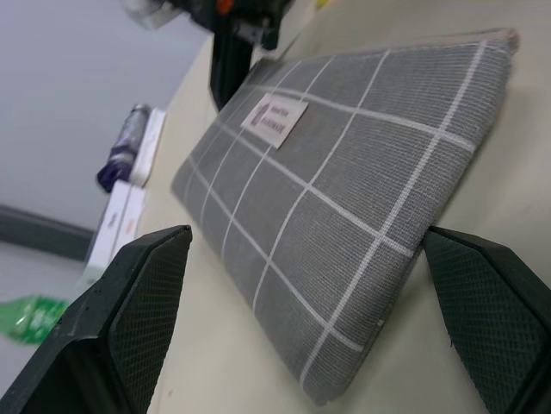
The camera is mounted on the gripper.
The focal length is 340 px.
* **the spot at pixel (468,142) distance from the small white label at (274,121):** 9.8 centimetres
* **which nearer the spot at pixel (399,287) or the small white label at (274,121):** the spot at pixel (399,287)
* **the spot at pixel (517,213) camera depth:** 8.5 centimetres
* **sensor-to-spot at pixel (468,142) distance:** 9.3 centimetres
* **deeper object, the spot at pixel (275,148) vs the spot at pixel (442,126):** the spot at pixel (275,148)
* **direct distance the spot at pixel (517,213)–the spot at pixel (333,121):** 7.3 centimetres
